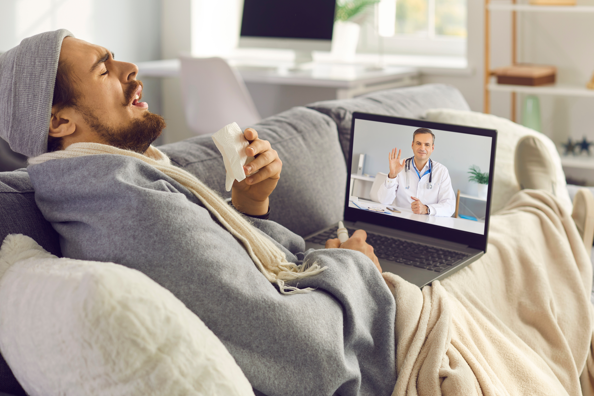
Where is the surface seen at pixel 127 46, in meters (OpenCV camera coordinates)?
(-1.12, -1.00, 3.81)

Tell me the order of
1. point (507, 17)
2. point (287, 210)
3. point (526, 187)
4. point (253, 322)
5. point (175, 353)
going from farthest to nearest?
point (507, 17) → point (526, 187) → point (287, 210) → point (253, 322) → point (175, 353)

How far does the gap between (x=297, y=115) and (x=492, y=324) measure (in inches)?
32.3

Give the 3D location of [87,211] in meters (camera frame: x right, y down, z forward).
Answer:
(-0.31, 0.02, 0.86)

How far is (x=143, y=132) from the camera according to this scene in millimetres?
1084

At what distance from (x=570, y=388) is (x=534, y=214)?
0.52 m

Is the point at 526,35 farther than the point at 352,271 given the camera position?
Yes

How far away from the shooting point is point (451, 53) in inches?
139

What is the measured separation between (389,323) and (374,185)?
1.35 ft

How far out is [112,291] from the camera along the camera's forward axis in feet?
2.05

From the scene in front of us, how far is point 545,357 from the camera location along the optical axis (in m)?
1.16

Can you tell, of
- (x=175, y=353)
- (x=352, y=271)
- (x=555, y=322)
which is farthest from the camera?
(x=555, y=322)

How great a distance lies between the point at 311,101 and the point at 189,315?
258 cm

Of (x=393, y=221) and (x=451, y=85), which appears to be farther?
(x=451, y=85)

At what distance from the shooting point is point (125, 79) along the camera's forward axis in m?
1.10

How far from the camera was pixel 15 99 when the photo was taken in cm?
94

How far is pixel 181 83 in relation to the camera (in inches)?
120

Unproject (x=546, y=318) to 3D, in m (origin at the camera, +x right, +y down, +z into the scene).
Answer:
(0.52, 0.25, 1.20)

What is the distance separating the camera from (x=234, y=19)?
418cm

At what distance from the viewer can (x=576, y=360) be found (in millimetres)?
1206

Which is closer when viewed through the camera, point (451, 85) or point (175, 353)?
point (175, 353)

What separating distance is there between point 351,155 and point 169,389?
0.89m

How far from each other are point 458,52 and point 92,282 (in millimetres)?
3277
